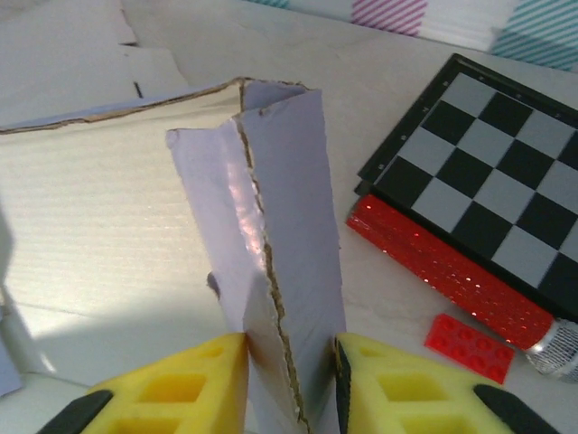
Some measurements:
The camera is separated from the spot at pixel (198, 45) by 18.5 inches.
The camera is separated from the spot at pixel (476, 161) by 13.1 inches.
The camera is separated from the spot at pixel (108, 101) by 17.4 inches.
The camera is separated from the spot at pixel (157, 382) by 2.7 inches.
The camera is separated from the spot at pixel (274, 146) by 2.8 inches.
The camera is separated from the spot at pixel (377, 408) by 2.3 inches.
